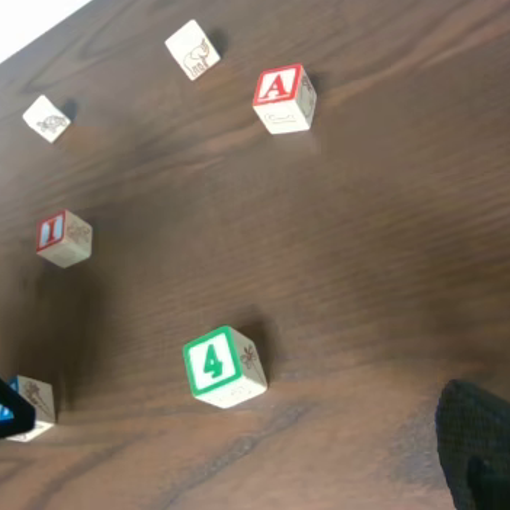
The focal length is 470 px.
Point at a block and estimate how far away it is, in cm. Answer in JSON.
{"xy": [223, 359], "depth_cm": 23.6}
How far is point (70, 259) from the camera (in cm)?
37.0
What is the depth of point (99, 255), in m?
0.365
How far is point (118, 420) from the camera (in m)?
0.289
